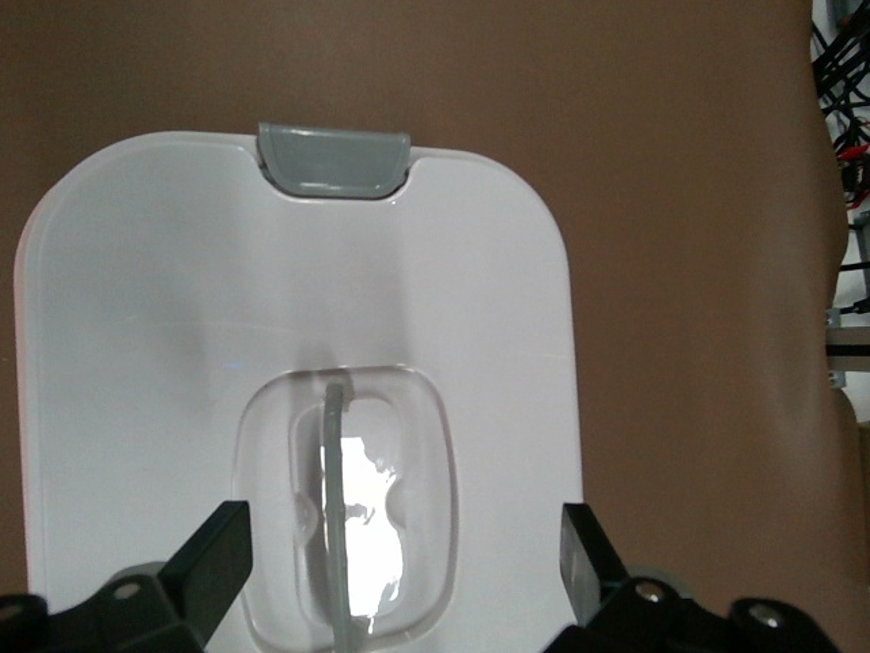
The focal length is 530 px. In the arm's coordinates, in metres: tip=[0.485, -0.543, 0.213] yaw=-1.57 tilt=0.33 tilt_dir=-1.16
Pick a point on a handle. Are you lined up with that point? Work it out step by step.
Handle: pixel (340, 516)
Where the gripper would land: (369, 483)
Gap right in the picture: about -0.014 m
Gap up in the picture: about -0.010 m
Picture right, in the arm's axes = (cos(yaw), sin(yaw)) = (cos(-1.57), sin(-1.57)) = (0.001, -1.000)
Picture up, in the arm's axes = (-sin(yaw), cos(yaw)) = (1.000, 0.001)
Move = gap right * picture right + gap up * picture up = -0.014 * (0.001, -1.000) + (-0.010) * (1.000, 0.001) = (-0.010, 0.014) m
Goal = tip + move = (0.485, -0.543) + (-0.010, 0.014) = (0.475, -0.529) m
Distance to move = sqrt((-0.010)^2 + 0.014^2) = 0.017 m
Lined up (within 0.02 m)? 0.017 < 0.02, so yes
